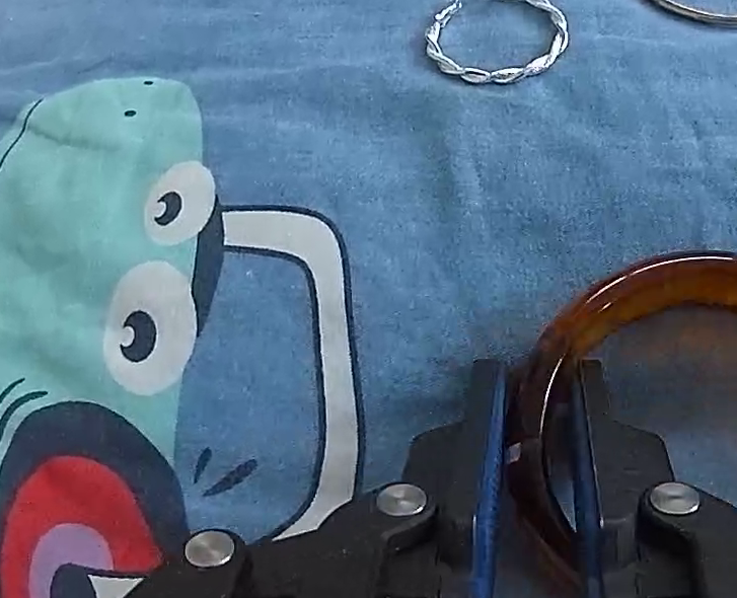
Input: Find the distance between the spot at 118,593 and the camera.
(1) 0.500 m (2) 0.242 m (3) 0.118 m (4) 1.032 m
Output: 3
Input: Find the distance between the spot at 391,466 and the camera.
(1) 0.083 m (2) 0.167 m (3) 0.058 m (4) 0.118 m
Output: 4
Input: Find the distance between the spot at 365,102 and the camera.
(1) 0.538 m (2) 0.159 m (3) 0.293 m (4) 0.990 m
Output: 2
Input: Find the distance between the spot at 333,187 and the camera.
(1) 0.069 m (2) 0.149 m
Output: 2
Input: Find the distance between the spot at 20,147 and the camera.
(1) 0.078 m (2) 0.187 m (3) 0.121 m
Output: 2
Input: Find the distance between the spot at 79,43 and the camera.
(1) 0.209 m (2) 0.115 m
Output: 1
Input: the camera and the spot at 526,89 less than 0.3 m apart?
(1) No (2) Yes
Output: 2
